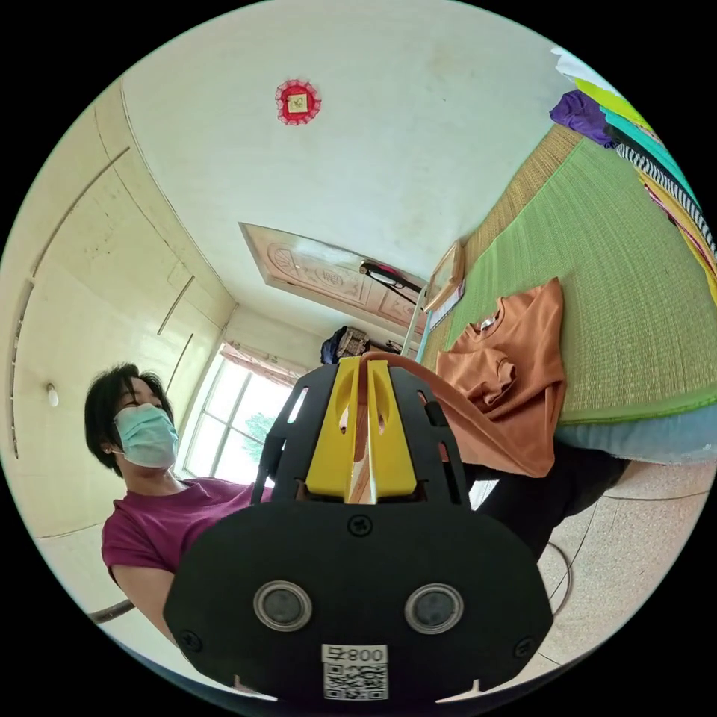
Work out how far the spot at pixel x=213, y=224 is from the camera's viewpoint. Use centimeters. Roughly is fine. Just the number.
144

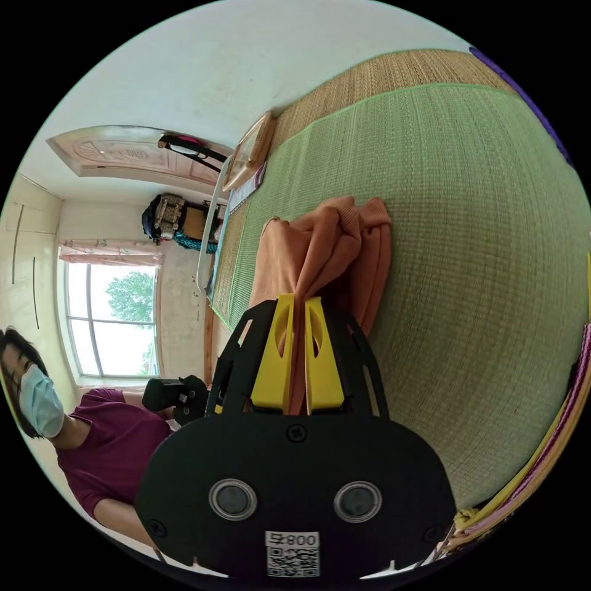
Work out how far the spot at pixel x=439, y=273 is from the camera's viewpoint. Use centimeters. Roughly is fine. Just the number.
17

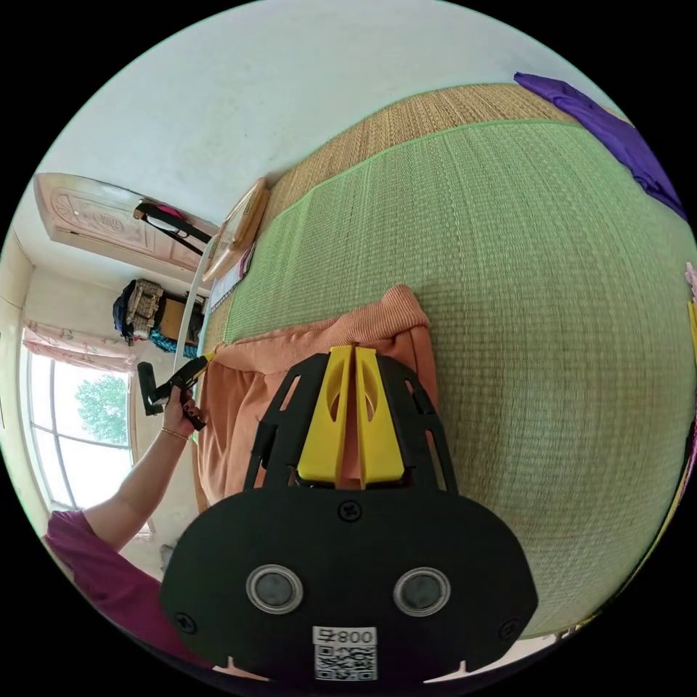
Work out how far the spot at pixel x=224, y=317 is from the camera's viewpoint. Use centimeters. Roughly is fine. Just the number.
56

